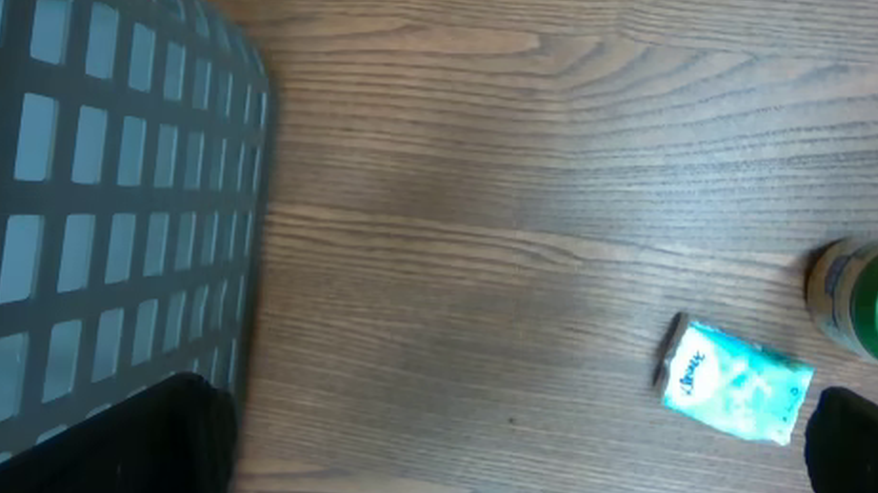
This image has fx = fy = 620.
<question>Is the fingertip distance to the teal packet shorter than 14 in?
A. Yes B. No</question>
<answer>A</answer>
